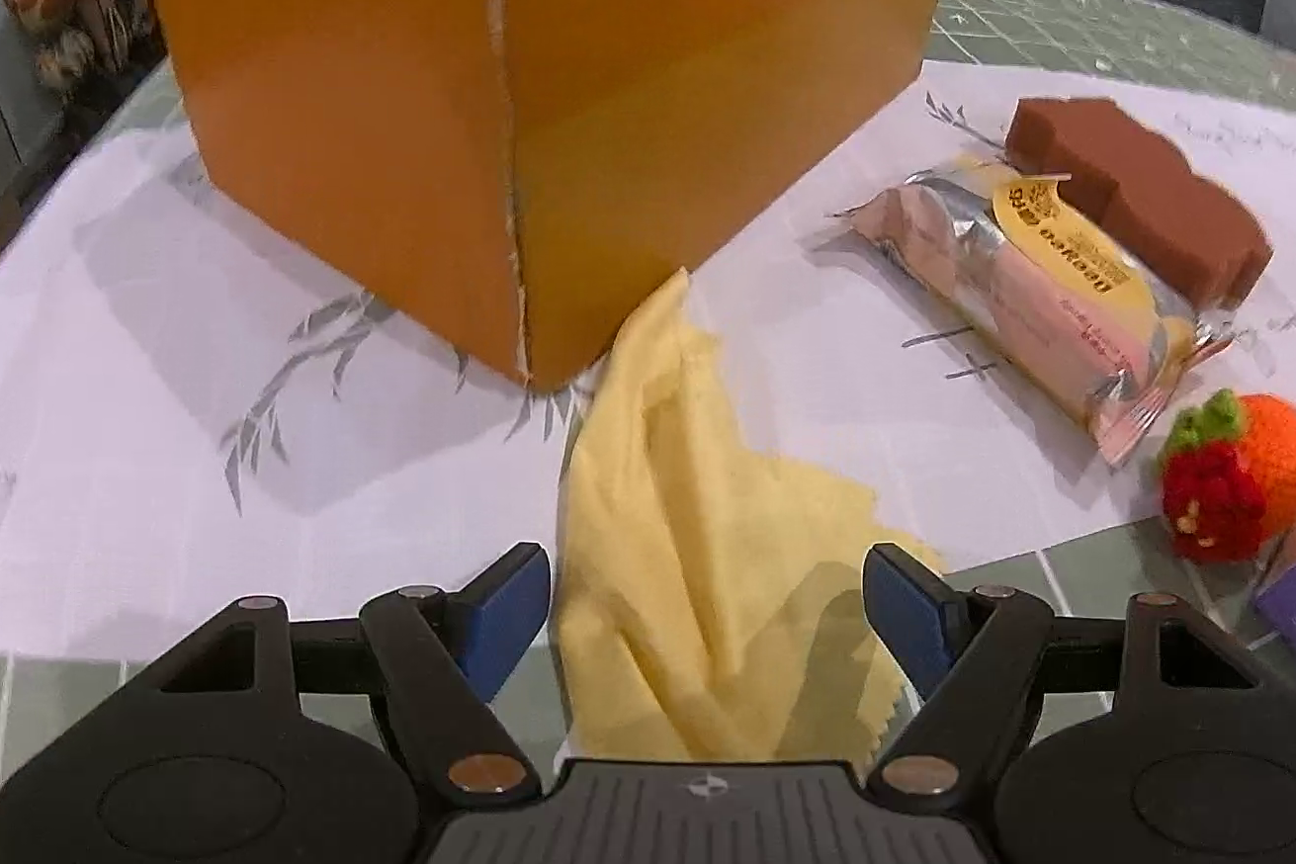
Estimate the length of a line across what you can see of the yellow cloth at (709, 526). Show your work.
True span ≈ 8.8 cm
Edges: (561, 514), (925, 545)
Apparent span = √((925 − 561)² + (545 − 514)²) = 365 px
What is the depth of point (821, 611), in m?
0.16
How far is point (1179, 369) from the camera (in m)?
0.20
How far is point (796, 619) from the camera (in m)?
0.15
